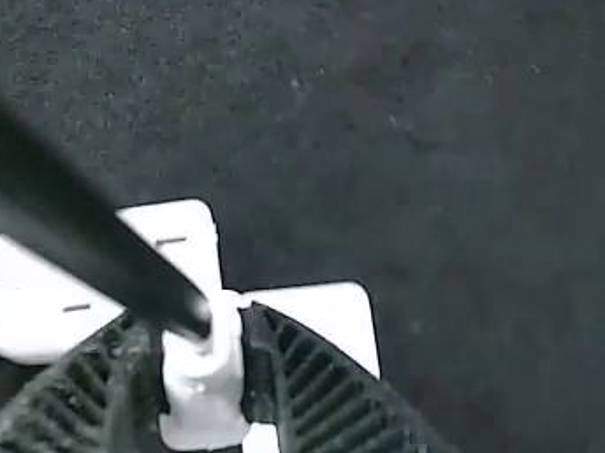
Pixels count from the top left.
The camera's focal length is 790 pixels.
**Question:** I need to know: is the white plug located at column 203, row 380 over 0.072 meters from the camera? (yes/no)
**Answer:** yes

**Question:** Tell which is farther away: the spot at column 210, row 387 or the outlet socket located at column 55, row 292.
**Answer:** the outlet socket located at column 55, row 292

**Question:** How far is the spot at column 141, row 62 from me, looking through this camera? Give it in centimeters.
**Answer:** 19.5 centimeters

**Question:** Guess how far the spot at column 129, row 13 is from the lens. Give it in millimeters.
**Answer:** 198 millimeters

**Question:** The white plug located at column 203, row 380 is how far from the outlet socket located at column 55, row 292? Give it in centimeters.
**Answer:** 5.9 centimeters

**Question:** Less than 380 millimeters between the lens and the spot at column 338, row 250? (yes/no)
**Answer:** yes

